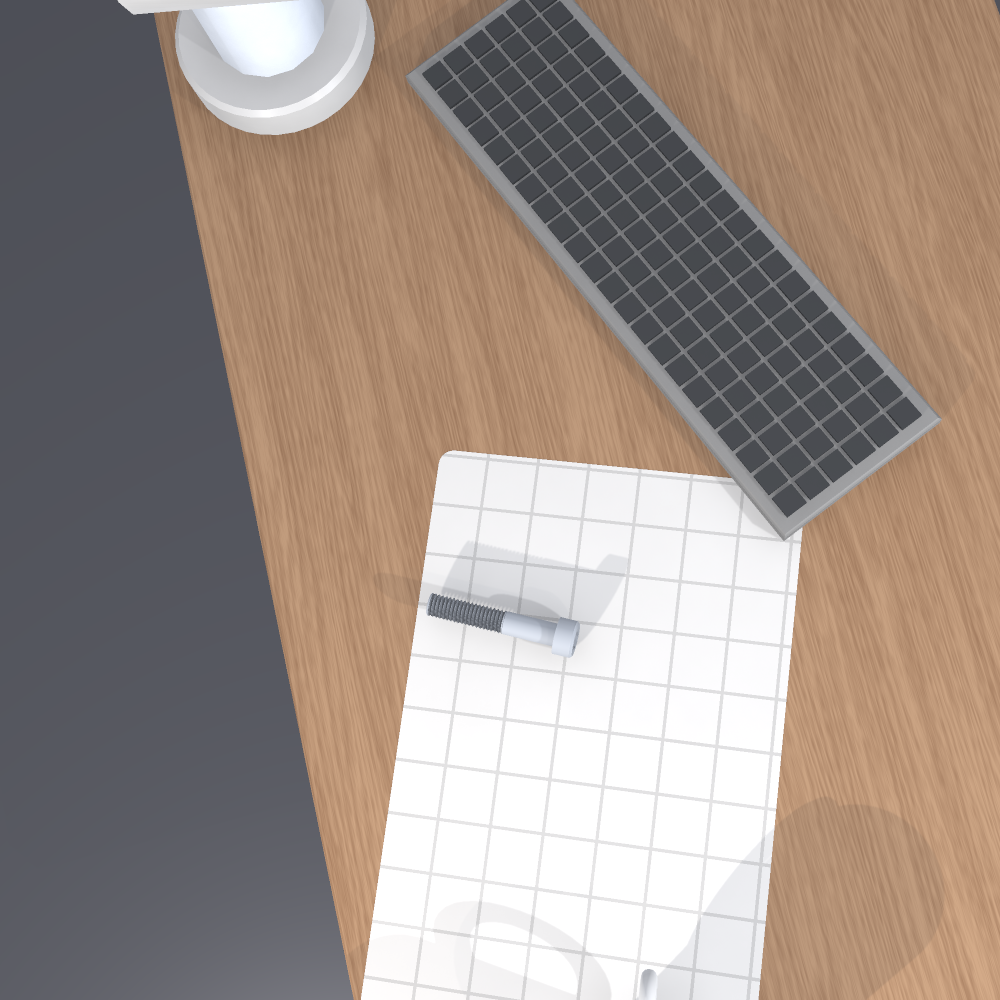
* **the spot at pixel <325, 88> observed depth (centimetres):** 103
* **the spot at pixel <841, 439> observed depth (centimetres):** 95
* **the keyboard at <674, 258> observed depth (centimetres):** 99
